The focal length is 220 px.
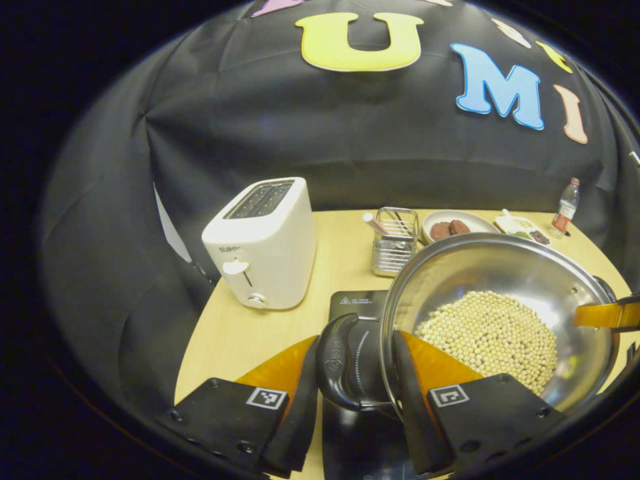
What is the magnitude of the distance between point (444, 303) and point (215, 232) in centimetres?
31.8

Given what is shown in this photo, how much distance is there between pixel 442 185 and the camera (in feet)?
1.76

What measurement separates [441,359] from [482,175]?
65.6 cm

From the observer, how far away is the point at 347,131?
0.48m

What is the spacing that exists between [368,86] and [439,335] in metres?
0.60

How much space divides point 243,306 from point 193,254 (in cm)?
57.4

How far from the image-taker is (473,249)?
0.20m

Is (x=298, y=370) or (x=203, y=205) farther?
(x=203, y=205)

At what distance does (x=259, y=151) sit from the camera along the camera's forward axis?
0.54 metres

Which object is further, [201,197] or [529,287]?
[201,197]

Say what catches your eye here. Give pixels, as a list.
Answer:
- induction cooktop (364,300)

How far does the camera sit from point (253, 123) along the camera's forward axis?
0.48 meters

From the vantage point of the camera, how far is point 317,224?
1.963 ft

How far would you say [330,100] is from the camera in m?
0.43

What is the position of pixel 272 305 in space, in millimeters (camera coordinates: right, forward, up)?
(-87, 352, -129)

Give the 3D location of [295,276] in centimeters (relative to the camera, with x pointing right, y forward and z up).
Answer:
(-4.1, 34.0, -6.6)

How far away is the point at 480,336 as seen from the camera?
0.16 meters

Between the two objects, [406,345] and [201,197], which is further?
[201,197]
